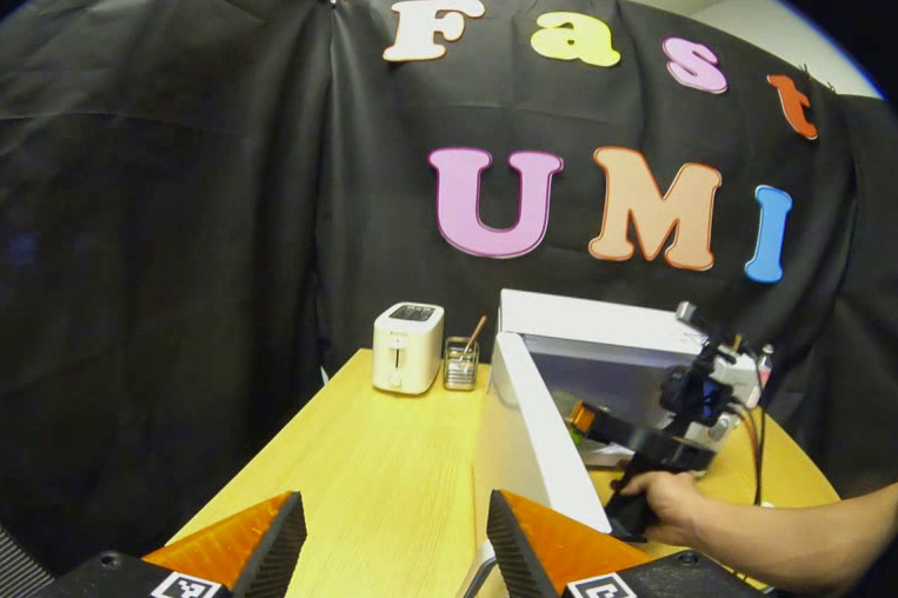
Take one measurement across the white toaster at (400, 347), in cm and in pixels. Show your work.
Real size ≈ 12.8 cm
Opposite edges: (373, 346), (440, 349)
Size in the image = √((440 - 373)² + (349 - 346)²) = 67 px
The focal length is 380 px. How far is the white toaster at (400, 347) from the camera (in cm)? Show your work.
Depth = focal length · real size / size in the image = 380 · 12.8 / 67 = 72.6 cm
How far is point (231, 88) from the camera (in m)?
0.514
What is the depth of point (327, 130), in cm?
79.1
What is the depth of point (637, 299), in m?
0.769
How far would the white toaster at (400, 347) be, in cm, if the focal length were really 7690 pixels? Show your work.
Depth = focal length · real size / size in the image = 7690 · 12.8 / 67 = 1469.1 cm
